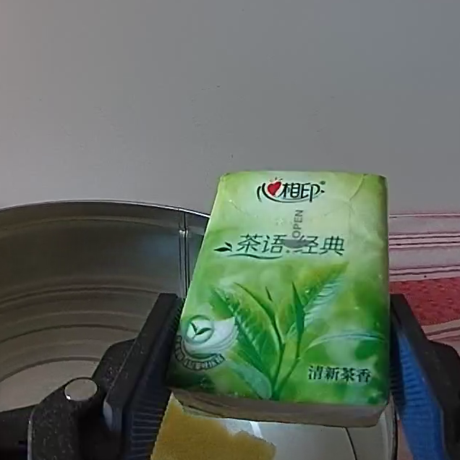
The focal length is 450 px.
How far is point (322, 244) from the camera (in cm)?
11.6
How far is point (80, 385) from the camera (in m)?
0.07
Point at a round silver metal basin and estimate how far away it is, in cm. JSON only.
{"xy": [42, 269], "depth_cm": 24.3}
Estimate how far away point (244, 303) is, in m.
0.11
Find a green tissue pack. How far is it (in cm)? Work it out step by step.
Pixel: (288, 291)
Endpoints: (191, 277), (388, 301)
Size in pixels = √((388 − 191)² + (301 − 277)²) = 198 px
Real size ≈ 5.0 cm
Depth = focal length × real size ÷ size in pixels = 450 × 5.0 ÷ 198 = 11.4 cm
